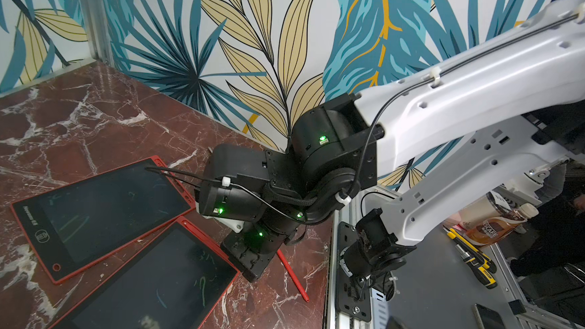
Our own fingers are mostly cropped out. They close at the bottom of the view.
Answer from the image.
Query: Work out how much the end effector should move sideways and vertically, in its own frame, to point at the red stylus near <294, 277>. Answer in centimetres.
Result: 4.1 cm to the right, then 22.7 cm down
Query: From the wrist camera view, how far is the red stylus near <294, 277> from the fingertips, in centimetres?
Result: roughly 34.2 cm
